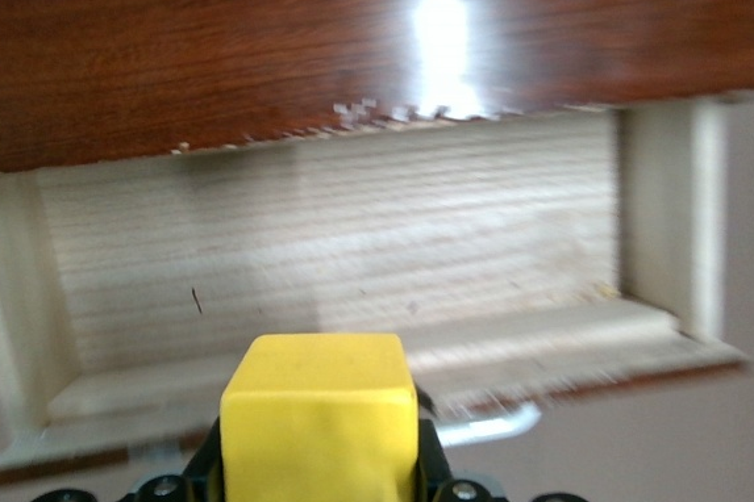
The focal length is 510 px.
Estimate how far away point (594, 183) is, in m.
0.27
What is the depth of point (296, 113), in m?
0.17
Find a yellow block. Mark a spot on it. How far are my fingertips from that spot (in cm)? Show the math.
Where the fingertips would meet: pixel (329, 446), depth: about 16.4 cm
Yellow block: pixel (320, 406), depth: about 12.8 cm
Ahead = object depth - fingertip depth = 12.8 - 16.4 = -3.6 cm
Right of the fingertips: about 0.0 cm
Down from the fingertips: about -2.3 cm
Straight-line distance = sqrt(ahead^2 + right^2 + down^2) = sqrt((-3.6)^2 + 0.0^2 + (-2.3)^2) = 4.3 cm
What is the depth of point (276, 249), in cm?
25.9
